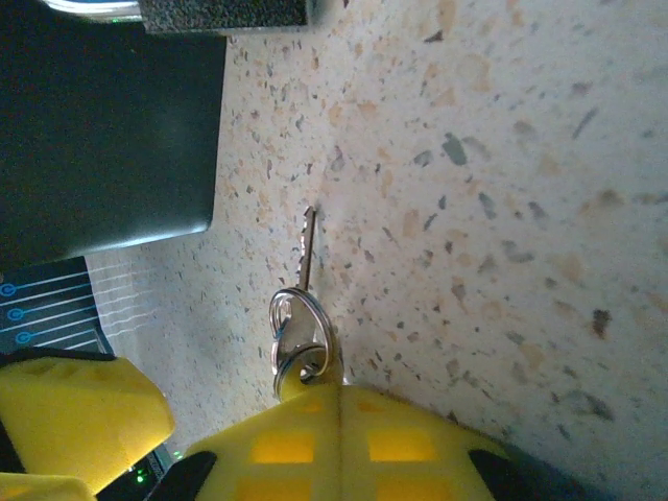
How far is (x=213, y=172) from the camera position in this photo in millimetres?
127

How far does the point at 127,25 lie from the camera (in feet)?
0.291

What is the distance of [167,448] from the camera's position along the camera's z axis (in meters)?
0.335

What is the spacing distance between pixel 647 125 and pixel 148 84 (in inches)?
3.96

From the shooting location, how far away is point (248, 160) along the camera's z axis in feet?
0.358

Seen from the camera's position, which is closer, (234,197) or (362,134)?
(362,134)

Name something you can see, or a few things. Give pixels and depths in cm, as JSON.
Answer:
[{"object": "thin silvery ringed key", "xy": [306, 261], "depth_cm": 9.4}]

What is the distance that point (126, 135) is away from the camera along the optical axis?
0.338 feet

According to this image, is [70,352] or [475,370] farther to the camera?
[70,352]

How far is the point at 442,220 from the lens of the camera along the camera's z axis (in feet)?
0.211

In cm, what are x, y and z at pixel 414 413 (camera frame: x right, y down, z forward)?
(1.5, 3.0, 7.6)

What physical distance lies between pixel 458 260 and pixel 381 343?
0.092 feet

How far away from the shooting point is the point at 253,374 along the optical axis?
0.470 ft

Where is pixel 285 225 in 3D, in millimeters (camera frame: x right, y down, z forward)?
(-12, -7, 102)

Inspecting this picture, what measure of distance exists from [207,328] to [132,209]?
0.234 ft

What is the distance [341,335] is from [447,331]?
0.101 ft

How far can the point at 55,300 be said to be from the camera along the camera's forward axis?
0.586 m

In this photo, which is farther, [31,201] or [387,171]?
[31,201]
